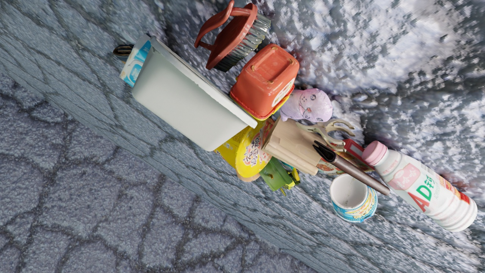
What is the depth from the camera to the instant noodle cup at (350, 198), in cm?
70.6
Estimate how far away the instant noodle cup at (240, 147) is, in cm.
75.8
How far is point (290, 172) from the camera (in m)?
0.89
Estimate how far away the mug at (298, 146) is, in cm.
66.4
